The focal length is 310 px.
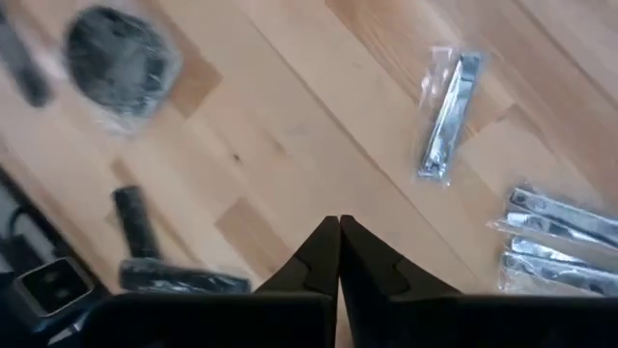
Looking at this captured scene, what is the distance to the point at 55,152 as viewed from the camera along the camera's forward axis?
0.935ft

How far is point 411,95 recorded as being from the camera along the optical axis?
0.201m

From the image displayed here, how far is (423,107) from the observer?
20.0cm

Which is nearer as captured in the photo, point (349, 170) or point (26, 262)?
point (349, 170)

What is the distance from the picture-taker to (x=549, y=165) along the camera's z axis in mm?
188

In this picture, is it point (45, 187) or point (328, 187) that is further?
point (45, 187)

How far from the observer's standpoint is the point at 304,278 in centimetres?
6.4

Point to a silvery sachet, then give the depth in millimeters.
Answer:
(446, 115), 198 millimeters

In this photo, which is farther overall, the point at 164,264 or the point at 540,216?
the point at 164,264

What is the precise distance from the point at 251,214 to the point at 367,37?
0.151m

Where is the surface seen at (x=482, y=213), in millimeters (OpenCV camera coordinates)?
(113, 25, 203)

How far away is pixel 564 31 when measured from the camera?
0.175m

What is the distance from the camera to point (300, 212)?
0.234 meters

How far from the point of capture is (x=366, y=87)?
0.207m

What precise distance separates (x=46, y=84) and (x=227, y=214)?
200 mm

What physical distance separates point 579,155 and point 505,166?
3.9 centimetres

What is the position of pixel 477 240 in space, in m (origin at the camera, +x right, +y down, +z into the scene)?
(0.112, 0.043, 0.207)
